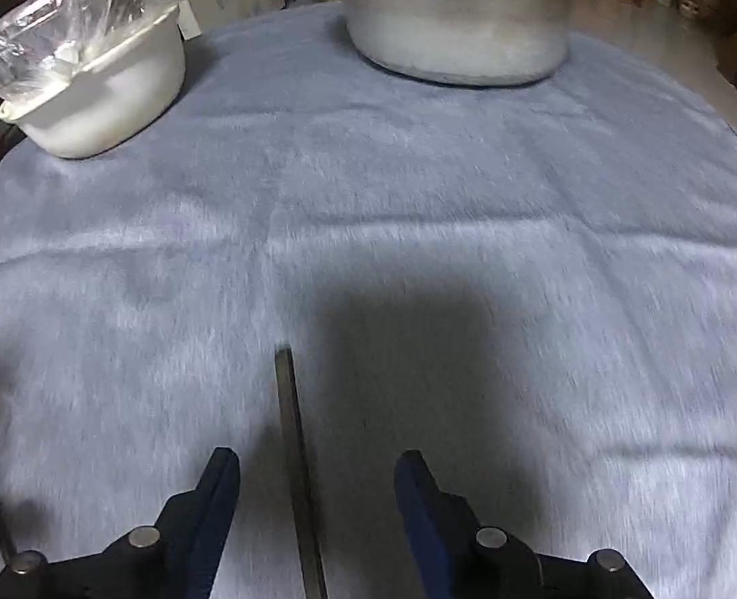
Between the spot at (47,378) and the spot at (510,550), the lens is nearest to the spot at (510,550).
The spot at (98,31) has a depth from the camera of 20 centimetres.
From the lens, the spot at (484,246) is about 18 centimetres away.
Measured from the camera, the spot at (169,340) is 17 centimetres away.
